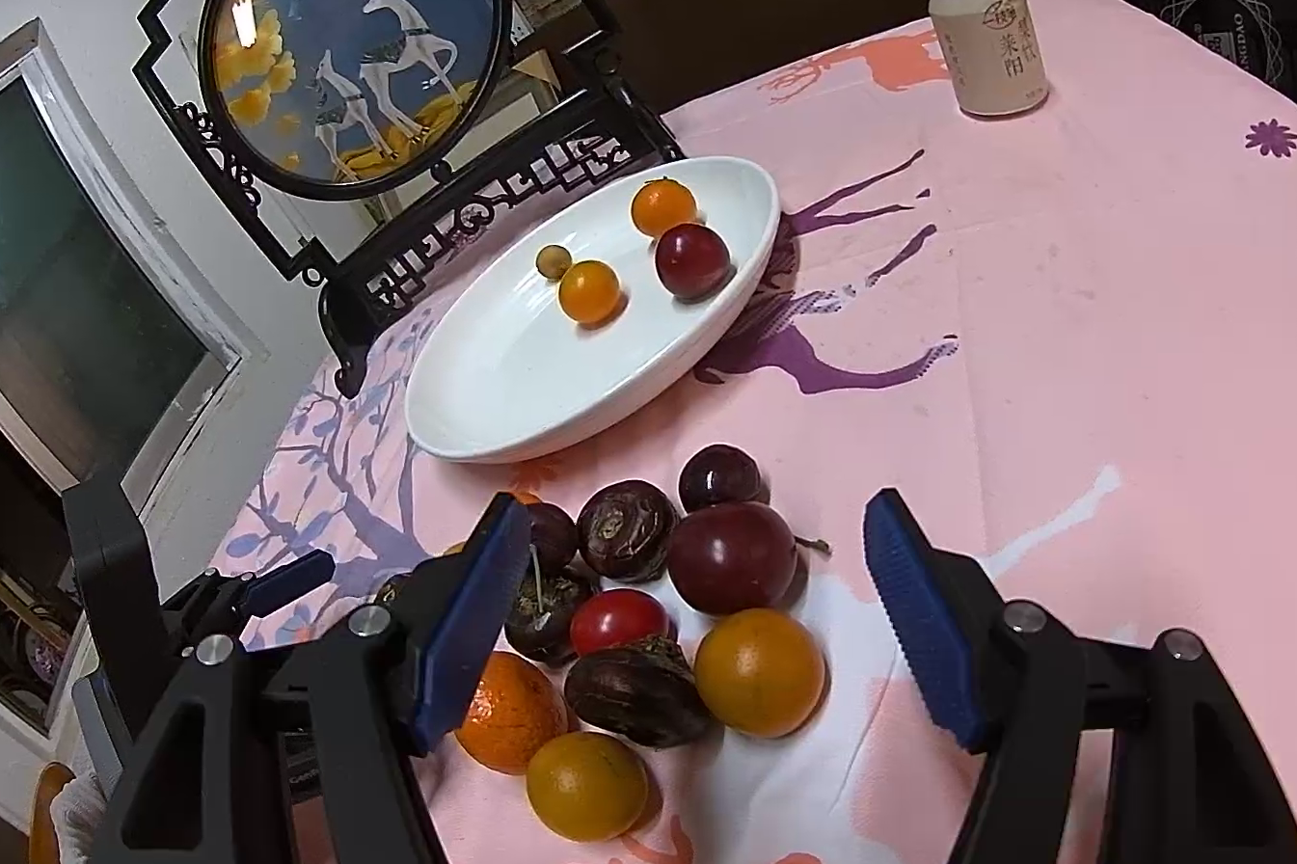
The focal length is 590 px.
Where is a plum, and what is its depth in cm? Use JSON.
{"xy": [732, 555], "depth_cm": 16.6}
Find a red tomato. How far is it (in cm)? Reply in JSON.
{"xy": [622, 620], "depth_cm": 17.6}
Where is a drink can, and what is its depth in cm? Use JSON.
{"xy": [987, 40], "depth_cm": 28.7}
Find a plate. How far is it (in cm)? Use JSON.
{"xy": [515, 393], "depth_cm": 33.9}
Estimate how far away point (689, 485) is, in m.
0.207
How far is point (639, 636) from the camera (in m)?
0.172
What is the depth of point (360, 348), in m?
0.538
